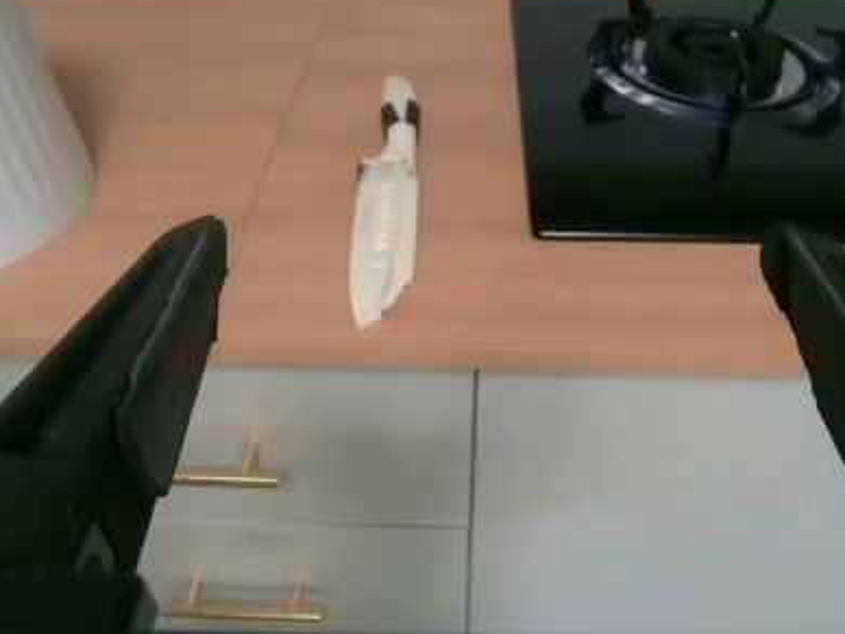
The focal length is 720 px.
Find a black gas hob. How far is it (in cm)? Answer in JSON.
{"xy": [800, 75], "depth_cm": 61.5}
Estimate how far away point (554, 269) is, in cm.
44.7
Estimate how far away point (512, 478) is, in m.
0.552
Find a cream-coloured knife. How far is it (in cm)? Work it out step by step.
Position in the image: (382, 205)
Edges: (353, 200), (416, 204)
Span in pixels = sqrt((416 - 353)^2 + (204 - 200)^2) = 63 px
True span ≈ 4.4 cm
Distance from the camera = focal length * true span / span in pixels = 720 * 4.4 / 63 = 50.3 cm
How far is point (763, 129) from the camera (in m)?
0.559
